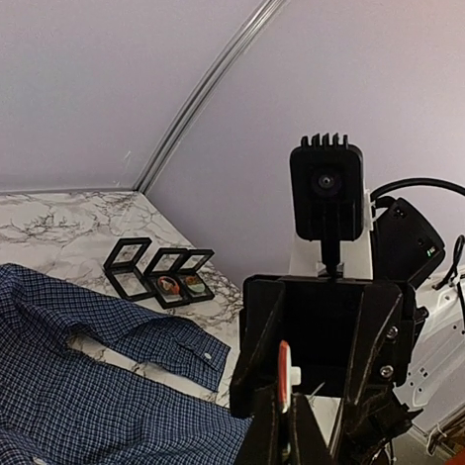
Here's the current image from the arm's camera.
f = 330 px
Measure the gap from the fingertips to the garment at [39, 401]. No need to be exact.
33 centimetres
